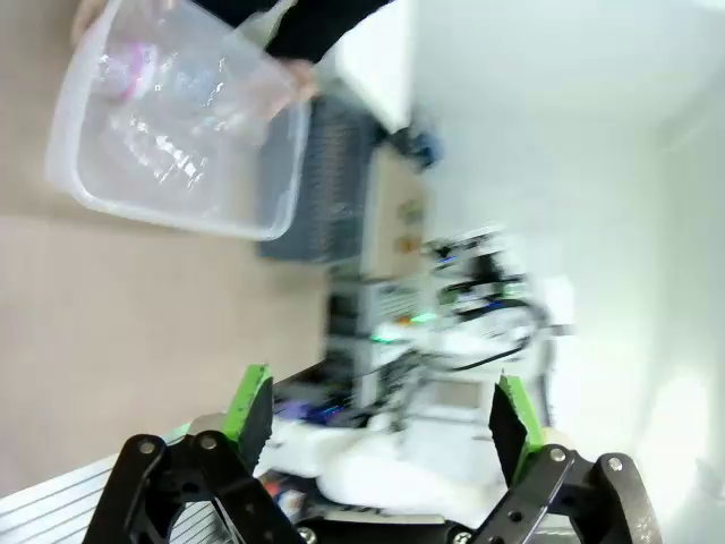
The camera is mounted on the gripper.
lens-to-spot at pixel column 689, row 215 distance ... 228.1 centimeters
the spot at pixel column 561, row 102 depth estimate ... 257.8 centimeters
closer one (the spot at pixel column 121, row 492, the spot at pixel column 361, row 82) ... The spot at pixel column 121, row 492
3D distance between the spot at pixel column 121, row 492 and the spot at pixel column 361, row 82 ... 123.0 centimeters
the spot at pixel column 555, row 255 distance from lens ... 278.5 centimeters
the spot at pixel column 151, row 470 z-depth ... 8.6 centimeters
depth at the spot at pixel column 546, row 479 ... 8.9 centimeters
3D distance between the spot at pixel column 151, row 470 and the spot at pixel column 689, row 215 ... 330.7 centimeters
